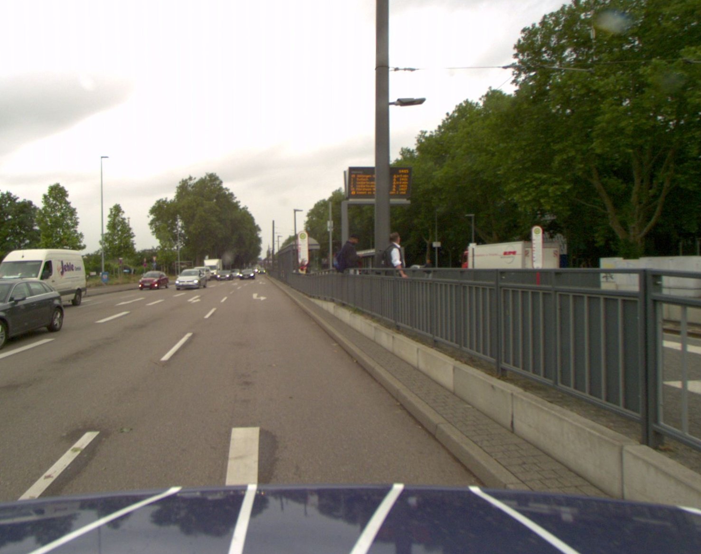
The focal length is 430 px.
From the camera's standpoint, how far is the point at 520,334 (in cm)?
383

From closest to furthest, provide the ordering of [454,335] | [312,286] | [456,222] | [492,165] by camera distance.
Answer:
1. [454,335]
2. [312,286]
3. [492,165]
4. [456,222]

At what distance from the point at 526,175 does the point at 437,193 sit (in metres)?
16.2

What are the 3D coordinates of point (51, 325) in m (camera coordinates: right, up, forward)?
(-7.51, -1.24, 9.50)

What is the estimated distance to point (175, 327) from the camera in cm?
1136

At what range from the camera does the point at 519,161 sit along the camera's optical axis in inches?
1387

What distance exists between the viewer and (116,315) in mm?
14366

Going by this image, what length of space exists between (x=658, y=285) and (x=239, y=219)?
67.0m

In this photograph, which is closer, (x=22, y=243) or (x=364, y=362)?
(x=364, y=362)

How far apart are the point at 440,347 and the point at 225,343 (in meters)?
5.23

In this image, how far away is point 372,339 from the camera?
765cm

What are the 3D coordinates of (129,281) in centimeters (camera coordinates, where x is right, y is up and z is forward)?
(-2317, -49, 4134)

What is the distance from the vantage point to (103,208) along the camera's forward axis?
3620 cm

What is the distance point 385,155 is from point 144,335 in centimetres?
707

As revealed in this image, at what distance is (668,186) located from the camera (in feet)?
103

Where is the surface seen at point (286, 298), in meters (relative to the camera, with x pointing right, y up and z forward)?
(-3.25, -1.01, 20.53)

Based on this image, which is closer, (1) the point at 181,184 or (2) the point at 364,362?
(2) the point at 364,362

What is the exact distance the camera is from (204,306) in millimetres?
17149

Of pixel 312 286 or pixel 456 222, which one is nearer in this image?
pixel 312 286

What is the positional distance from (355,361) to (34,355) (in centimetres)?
645

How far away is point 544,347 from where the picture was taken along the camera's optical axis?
3.55 m

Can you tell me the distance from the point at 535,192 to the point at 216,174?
54.6 metres

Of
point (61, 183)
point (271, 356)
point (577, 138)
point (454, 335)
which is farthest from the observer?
point (577, 138)
